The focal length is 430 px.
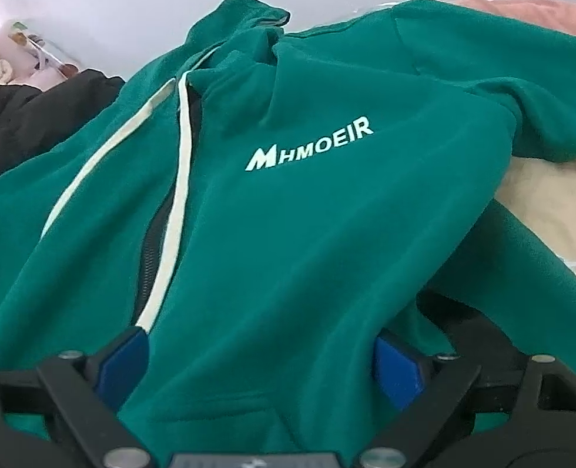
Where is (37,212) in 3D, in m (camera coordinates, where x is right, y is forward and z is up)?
(-0.250, 0.390, 0.022)

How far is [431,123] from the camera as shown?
286 millimetres

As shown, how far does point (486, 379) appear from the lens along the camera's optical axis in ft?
0.272

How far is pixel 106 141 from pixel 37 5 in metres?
1.634

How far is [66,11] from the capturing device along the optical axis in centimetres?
149.0

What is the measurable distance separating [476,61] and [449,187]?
199 millimetres

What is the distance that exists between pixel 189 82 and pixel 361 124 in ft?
0.668

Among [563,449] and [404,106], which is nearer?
[563,449]

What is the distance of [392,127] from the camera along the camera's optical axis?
315 millimetres

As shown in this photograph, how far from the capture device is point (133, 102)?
0.497 metres

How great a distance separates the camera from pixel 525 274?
0.209 meters

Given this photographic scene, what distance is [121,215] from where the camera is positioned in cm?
35.7

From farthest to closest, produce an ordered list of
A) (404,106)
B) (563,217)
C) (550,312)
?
(404,106), (563,217), (550,312)

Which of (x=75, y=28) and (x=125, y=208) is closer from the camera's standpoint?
(x=125, y=208)

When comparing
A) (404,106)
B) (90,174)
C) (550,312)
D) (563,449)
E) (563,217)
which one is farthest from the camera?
(90,174)

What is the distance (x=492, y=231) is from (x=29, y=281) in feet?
1.069

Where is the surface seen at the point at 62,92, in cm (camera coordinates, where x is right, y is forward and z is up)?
(-32.8, 55.9, 21.0)

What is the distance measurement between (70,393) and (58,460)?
21 millimetres

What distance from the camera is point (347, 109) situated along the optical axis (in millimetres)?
368

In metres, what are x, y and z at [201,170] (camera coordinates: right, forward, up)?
(-0.078, 0.389, 0.058)

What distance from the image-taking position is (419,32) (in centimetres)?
37.9

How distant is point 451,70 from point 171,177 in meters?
0.270

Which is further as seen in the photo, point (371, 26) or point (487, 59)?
point (371, 26)
